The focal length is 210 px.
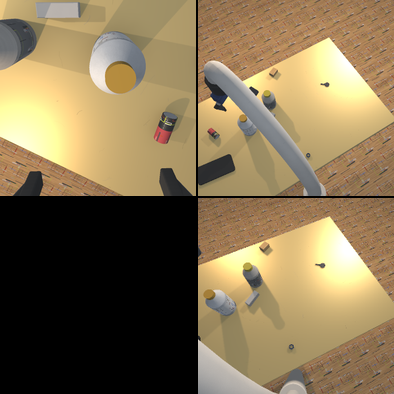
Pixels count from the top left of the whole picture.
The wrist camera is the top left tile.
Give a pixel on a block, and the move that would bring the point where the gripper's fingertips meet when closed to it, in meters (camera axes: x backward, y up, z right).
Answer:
(58, 10), offset (-0.150, 0.171, -0.056)

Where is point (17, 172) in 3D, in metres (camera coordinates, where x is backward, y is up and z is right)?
(-1.294, -0.448, -0.484)

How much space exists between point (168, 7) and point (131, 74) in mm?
166

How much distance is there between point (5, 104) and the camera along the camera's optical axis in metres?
0.371

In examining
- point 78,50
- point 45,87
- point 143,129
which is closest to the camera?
point 78,50

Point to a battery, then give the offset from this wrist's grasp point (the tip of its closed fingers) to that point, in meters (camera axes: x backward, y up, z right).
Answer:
(165, 127), offset (-0.214, 0.002, 0.111)

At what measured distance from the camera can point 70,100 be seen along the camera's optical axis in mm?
366

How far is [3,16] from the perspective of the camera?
1.038ft

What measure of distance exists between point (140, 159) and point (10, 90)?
268mm

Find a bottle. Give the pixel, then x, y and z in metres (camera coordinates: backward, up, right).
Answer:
(116, 63), at (-0.202, 0.032, 0.018)

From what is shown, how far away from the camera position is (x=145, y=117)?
376 millimetres

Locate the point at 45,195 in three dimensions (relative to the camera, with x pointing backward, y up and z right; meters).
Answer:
(-1.361, -0.618, -0.330)

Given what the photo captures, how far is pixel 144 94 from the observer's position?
1.179 feet

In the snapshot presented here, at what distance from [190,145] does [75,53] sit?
270 mm

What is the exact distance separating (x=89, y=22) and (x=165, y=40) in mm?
119

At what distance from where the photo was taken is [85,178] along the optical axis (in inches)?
51.35

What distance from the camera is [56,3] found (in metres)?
0.287

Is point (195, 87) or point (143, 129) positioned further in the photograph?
point (143, 129)

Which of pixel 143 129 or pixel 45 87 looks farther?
pixel 143 129

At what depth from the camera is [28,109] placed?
37.3 cm
